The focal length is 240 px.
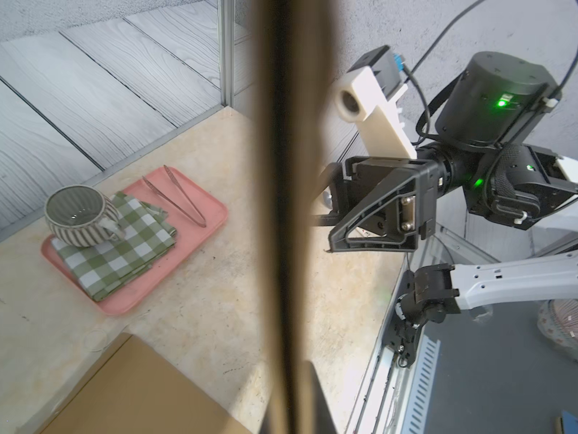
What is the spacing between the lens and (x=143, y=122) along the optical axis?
0.64 meters

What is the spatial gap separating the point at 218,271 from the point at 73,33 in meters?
0.49

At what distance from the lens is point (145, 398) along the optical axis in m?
0.36

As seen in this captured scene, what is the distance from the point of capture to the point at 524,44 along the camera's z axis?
0.44 metres

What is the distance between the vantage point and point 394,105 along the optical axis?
200 millimetres

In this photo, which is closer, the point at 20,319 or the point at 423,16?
the point at 20,319

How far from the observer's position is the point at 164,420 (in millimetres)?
353

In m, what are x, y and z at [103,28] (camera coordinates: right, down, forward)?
(-0.365, -0.345, 0.497)

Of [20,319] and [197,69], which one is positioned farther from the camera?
[197,69]

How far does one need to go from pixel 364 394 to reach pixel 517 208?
0.38m

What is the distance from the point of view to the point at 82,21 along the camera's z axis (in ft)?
1.54

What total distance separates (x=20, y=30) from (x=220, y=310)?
0.55 meters

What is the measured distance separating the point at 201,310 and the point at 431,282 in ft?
1.42

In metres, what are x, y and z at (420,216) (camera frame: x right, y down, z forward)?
(0.109, 0.000, 0.200)

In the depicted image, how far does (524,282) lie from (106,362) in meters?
0.67

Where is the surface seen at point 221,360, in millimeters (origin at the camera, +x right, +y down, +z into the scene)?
(-118, 236, 413)

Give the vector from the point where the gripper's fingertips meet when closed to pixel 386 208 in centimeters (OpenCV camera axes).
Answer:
(8.0, -6.1, 10.8)

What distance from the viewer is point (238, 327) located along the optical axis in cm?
44.9

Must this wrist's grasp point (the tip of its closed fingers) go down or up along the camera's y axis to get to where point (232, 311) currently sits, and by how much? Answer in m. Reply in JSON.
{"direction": "down", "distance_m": 0.117}

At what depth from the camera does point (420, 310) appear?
1.561ft

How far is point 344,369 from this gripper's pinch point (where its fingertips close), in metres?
0.43

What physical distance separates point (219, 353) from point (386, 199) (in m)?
0.39

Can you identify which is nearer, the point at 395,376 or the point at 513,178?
the point at 513,178

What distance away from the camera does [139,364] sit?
384 millimetres

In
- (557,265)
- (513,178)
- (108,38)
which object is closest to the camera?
(513,178)

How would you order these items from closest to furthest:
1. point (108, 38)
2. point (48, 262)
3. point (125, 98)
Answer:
point (48, 262) < point (108, 38) < point (125, 98)

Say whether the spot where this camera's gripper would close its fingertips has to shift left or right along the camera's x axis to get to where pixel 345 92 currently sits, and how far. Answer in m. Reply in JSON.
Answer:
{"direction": "right", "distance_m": 0.045}
